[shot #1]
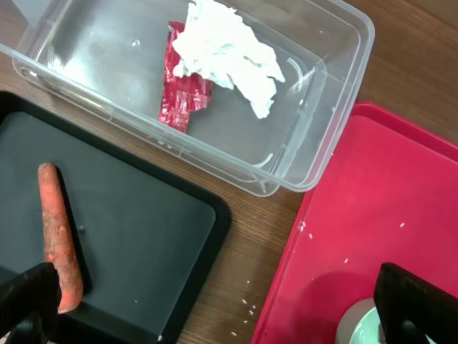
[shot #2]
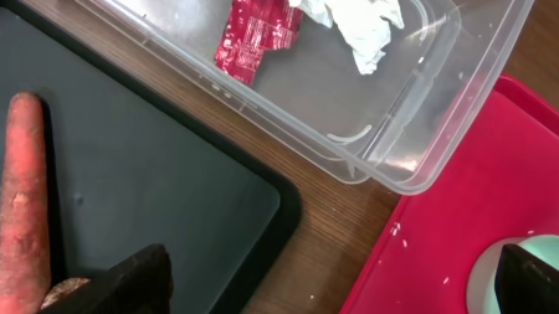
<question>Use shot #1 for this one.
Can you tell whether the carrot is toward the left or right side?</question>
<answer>left</answer>
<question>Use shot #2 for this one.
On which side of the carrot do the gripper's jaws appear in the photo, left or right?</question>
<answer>right</answer>
